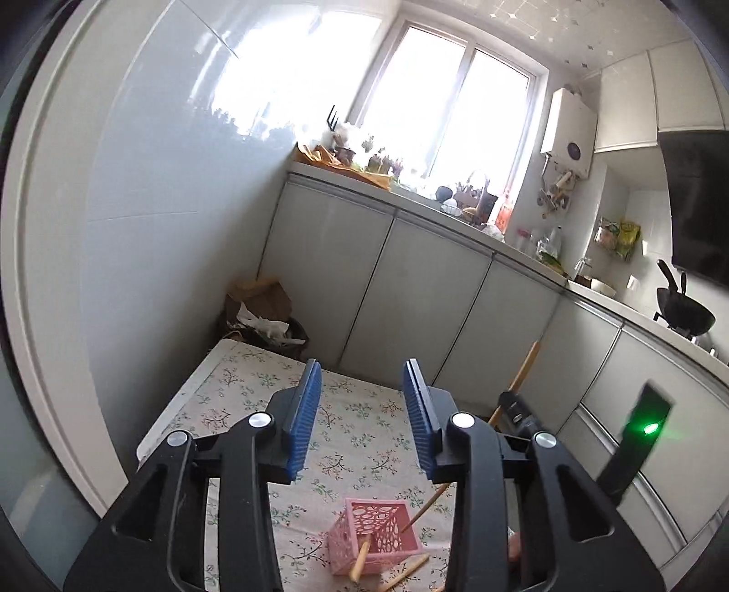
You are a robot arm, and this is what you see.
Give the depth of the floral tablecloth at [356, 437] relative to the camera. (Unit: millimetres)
466 millimetres
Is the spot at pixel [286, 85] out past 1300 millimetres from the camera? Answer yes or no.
No
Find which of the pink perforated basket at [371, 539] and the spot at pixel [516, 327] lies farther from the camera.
The spot at pixel [516, 327]
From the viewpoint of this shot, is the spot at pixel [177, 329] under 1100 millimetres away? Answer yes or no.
Yes
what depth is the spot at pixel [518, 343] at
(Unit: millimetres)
1050 millimetres
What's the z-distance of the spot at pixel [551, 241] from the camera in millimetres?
1292 millimetres
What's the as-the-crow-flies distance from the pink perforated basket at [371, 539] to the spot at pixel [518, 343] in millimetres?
1028 millimetres
